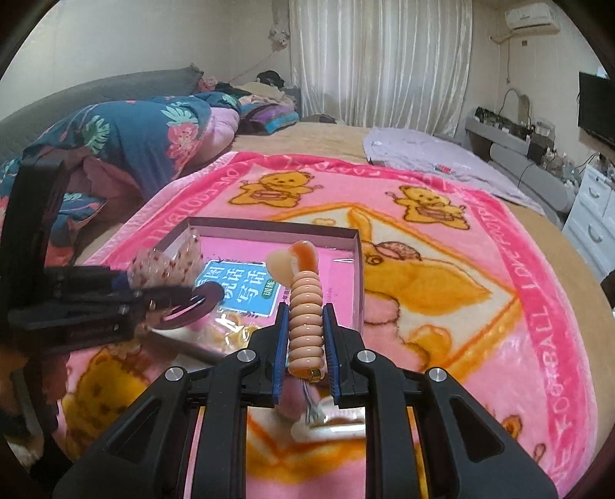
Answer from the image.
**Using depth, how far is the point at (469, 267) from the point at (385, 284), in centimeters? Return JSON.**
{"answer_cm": 16.8}

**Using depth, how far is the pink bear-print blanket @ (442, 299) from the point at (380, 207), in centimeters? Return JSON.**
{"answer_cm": 26.1}

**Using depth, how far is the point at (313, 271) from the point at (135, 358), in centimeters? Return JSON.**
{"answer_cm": 23.7}

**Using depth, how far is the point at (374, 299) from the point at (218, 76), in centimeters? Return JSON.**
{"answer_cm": 274.7}

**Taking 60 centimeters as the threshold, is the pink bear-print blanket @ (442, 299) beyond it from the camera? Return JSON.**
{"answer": false}

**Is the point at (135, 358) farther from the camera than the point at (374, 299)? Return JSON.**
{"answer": false}

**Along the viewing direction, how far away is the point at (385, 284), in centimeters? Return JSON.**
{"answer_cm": 30.7}

